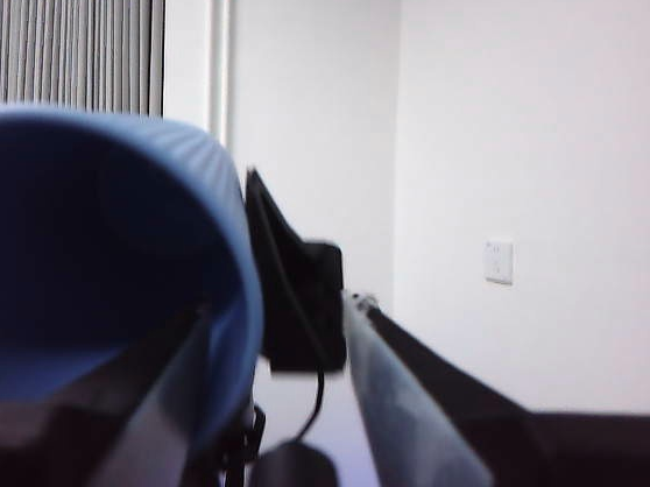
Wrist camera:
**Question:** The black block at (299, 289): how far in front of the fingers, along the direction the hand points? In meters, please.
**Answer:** Approximately 0.084 meters.

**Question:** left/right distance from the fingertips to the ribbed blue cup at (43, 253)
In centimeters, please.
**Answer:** 6.4 centimeters left, roughly.

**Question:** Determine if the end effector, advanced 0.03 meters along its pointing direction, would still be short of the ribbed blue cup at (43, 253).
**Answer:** nope

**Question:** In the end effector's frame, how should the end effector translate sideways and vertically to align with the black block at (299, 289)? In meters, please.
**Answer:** It's 0.005 meters right and 0.038 meters down.

